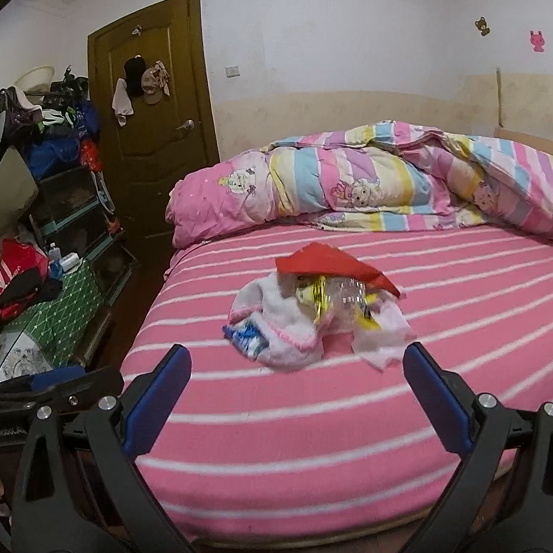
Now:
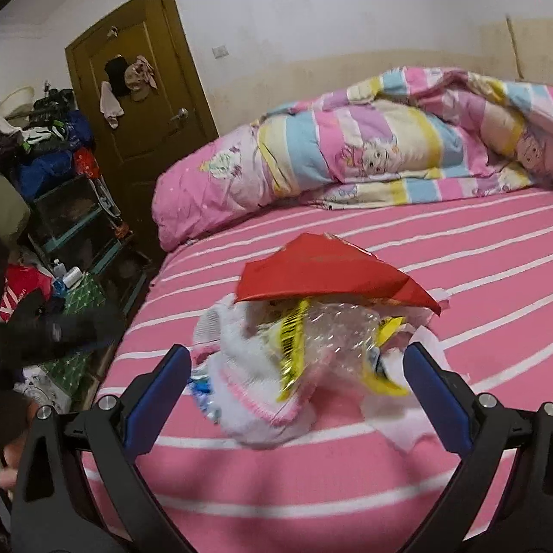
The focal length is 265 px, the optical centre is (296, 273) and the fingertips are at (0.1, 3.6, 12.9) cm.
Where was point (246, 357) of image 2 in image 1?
[284, 309]
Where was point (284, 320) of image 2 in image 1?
[312, 285]
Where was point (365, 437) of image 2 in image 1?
[356, 362]
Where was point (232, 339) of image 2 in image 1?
[273, 299]
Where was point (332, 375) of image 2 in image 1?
[338, 319]
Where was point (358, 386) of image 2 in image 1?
[351, 330]
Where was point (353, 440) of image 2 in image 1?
[349, 364]
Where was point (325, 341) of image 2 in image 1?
[337, 297]
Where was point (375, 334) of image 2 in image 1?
[363, 297]
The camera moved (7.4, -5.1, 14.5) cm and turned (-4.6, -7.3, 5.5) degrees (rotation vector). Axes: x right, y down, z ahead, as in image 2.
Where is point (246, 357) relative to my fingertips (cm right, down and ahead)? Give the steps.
In image 1: (284, 309)
Lens distortion: small
With the camera's turn undone = (284, 309) rotated by (4.6, 7.3, -5.5) degrees = (320, 287)
Disparity in x = 320 − 246 = 74 px
Pixels from centre = 320 − 296 = 24 px
Depth = (focal length × move right − pixels from centre × move ahead) / disparity = (265 × 7.4 − 24 × 14.5) / 74 = (1961 − 348) / 74 = 1613 / 74 = 21.8 cm
Right of the camera ≈ -4.3 cm
Down from the camera ≈ 7.3 cm
Offset = (right, down, depth) − fingertips = (-4.3, 7.3, 21.8) − (0.1, 3.6, 12.9) = (-4.4, 3.7, 8.9) cm
Between the fingers? no
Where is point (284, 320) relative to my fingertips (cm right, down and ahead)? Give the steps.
In image 1: (312, 285)
Lens distortion: small
With the camera's turn undone = (312, 285) rotated by (4.6, 7.3, -5.5) degrees = (346, 260)
Disparity in x = 346 − 284 = 62 px
Pixels from centre = 346 − 296 = 50 px
Depth = (focal length × move right − pixels from centre × move ahead) / disparity = (265 × 7.4 − 50 × 14.5) / 62 = (1961 − 725) / 62 = 1236 / 62 = 19.9 cm
Right of the camera = (x − centre x) × depth / focal length = (284 − 296) × 19.9 / 265 = -0.9 cm
Down from the camera = (y − centre y) × depth / focal length = (320 − 273) × 19.9 / 265 = 3.5 cm
Offset = (right, down, depth) − fingertips = (-0.9, 3.5, 19.9) − (0.1, 3.6, 12.9) = (-1.0, -0.1, 7.0) cm
Between the fingers? no
